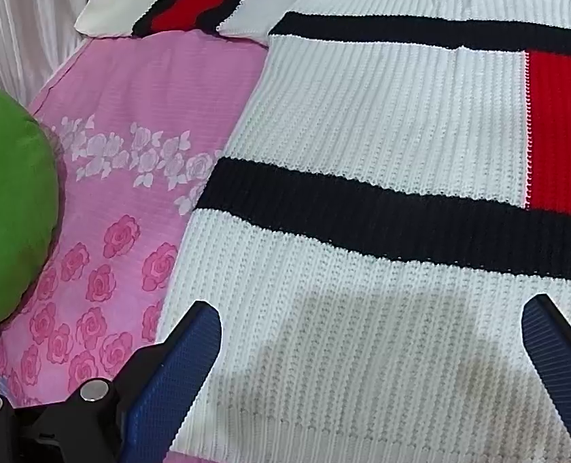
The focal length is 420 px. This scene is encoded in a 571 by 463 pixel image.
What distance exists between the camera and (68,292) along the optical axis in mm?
294

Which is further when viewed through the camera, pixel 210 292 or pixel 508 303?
pixel 210 292

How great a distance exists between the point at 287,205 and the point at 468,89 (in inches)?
6.24

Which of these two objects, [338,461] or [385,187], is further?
[385,187]

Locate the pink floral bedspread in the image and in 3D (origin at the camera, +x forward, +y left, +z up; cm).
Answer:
(112, 260), at (29.7, 13.1, -2.4)

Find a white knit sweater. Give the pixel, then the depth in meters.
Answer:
(391, 124), 0.278 meters

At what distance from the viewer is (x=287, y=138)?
298 mm

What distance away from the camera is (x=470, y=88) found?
274 millimetres

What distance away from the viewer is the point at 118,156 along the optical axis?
1.161ft

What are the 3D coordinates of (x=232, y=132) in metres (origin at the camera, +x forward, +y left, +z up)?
(0.319, 0.043, 0.076)

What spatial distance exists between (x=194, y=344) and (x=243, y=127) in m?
0.24

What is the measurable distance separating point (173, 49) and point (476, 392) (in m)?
0.43

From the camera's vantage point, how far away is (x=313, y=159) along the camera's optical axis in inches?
11.11

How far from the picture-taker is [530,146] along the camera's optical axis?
23.5 cm

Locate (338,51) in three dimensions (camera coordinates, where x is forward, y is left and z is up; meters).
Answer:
(0.336, -0.043, 0.156)

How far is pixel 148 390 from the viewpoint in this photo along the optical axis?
0.08 metres

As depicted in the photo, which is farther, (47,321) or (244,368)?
(47,321)

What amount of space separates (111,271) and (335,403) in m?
0.19

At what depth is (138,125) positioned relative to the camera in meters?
0.37
